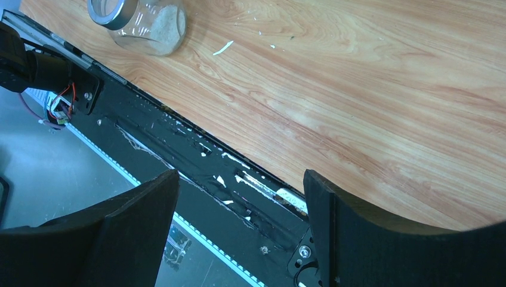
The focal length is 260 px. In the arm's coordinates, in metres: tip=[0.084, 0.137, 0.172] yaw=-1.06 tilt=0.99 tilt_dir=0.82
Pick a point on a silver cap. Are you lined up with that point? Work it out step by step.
Silver cap: pixel (113, 20)
Going straight down, the gripper lands at: (305, 165)
Offset right in the image ≈ -0.188 m
Offset up in the image ≈ 0.163 m
Image right, in the arm's axes = (cos(yaw), sin(yaw)) = (cos(-1.06), sin(-1.06)) = (0.489, -0.872)
Image up, in the arm's axes = (-sin(yaw), cos(yaw)) = (0.872, 0.489)
Move = offset right × image right + offset up × image up = -0.188 × (0.489, -0.872) + 0.163 × (0.872, 0.489) = (0.050, 0.244) m
Goal = tip + move = (0.084, 0.137) + (0.050, 0.244) = (0.134, 0.381) m
Distance to move = √(0.050² + 0.244²) = 0.249 m
Lined up (within 0.02 m)? 0.249 ≥ 0.02, so no
